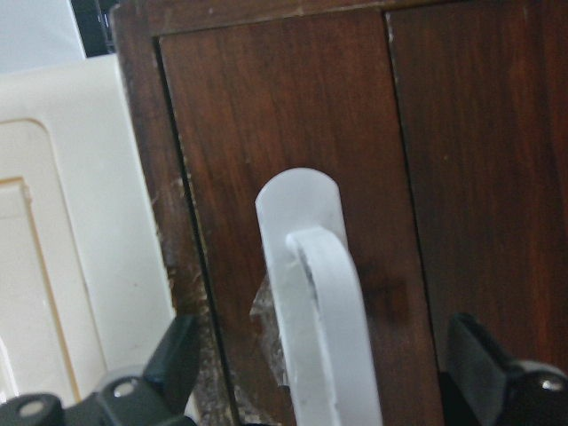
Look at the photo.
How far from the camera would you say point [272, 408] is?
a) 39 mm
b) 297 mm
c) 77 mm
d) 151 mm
d
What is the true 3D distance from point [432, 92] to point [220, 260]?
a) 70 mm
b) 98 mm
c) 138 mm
b
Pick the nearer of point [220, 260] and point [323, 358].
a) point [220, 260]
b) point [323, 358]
b
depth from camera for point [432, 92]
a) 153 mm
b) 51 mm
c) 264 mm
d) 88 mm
a
